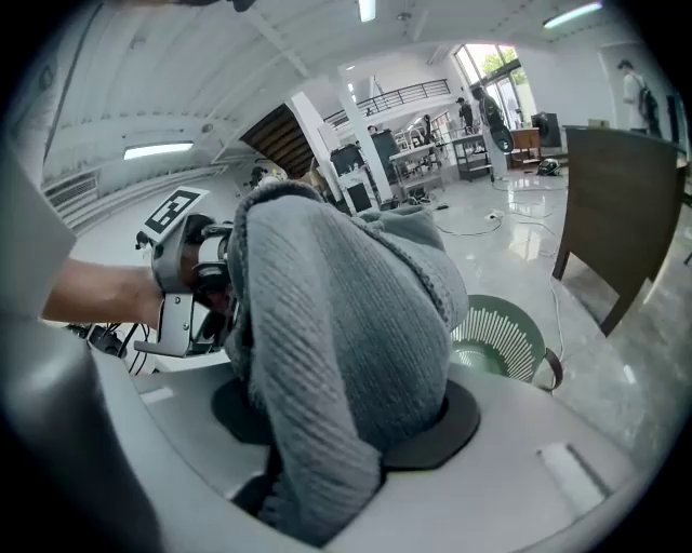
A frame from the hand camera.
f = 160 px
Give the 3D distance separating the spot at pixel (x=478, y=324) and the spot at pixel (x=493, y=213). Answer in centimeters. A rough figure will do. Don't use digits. one hundred forty centimetres
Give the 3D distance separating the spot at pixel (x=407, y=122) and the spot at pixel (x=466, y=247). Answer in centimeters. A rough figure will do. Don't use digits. seven hundred seventy-five centimetres
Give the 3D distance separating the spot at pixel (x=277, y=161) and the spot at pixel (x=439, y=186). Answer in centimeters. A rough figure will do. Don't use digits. three hundred ninety-eight centimetres
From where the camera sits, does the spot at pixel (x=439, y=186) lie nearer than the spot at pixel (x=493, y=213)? no
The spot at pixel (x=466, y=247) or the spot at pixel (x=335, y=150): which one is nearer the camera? the spot at pixel (x=466, y=247)
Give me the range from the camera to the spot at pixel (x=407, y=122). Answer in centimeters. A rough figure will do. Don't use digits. five hundred thirty-five centimetres
